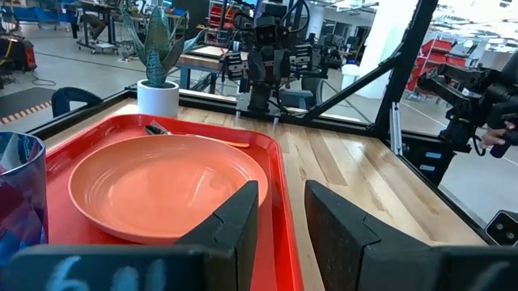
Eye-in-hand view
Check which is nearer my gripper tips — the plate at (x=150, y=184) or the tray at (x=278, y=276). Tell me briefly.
the tray
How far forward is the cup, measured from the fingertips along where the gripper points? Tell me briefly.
The cup: 7.5 cm.
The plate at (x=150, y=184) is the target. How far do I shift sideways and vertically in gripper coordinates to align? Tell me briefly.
Go 17.3 cm to the left and 12.5 cm down.
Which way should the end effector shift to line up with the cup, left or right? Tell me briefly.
Hmm, left.
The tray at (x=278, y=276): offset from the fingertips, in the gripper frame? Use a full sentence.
Move the gripper 0.7 cm to the right, 16.1 cm down and 11.2 cm forward.
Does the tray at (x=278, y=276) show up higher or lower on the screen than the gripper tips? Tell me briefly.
In the photo, the tray at (x=278, y=276) appears lower than the gripper tips.
